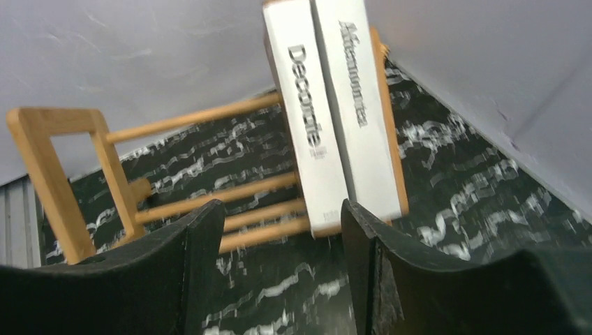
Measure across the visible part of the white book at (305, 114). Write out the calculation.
Physical size ≈ 4.0 cm
Endpoints: (286, 118), (329, 110)
Size in pixels = √((329 − 286)² + (118 − 110)²) = 44 px
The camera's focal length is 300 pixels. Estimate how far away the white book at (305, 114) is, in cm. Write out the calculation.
Distance = focal length × physical size ÷ size in pixels = 300 × 4.0 ÷ 44 = 27.3 cm
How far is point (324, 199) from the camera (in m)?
0.292
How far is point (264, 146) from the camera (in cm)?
53.6
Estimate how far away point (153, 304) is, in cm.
7.7
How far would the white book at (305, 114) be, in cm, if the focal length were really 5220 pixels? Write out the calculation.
Distance = focal length × physical size ÷ size in pixels = 5220 × 4.0 ÷ 44 = 474.5 cm
